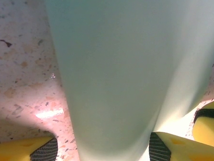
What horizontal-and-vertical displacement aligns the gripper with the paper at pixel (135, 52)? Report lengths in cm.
You'd go 1.4 cm right and 4.6 cm up.
